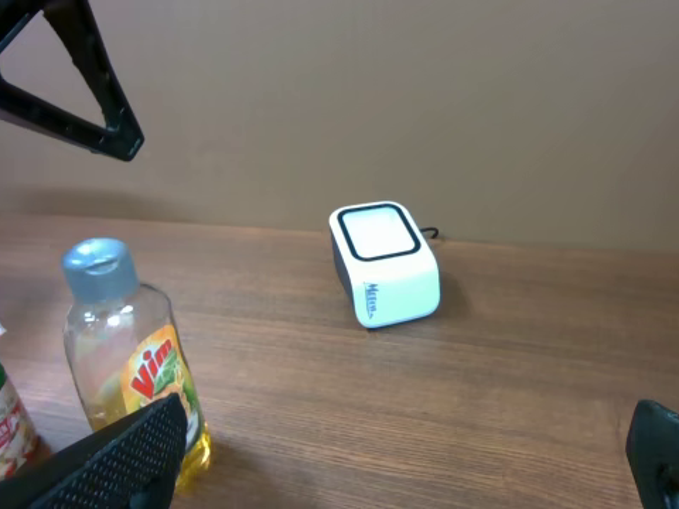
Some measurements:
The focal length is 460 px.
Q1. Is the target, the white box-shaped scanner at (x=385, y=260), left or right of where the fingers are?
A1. Left

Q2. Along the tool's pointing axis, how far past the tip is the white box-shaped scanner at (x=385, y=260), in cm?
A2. About 33.0 cm

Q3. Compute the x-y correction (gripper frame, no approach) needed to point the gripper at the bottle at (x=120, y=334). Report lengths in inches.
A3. Left 6.0 in, down 2.7 in

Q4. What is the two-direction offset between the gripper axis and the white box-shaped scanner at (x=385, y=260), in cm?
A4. Left 2.3 cm, down 12.0 cm

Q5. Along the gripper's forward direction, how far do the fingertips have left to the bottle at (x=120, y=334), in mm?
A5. About 130 mm

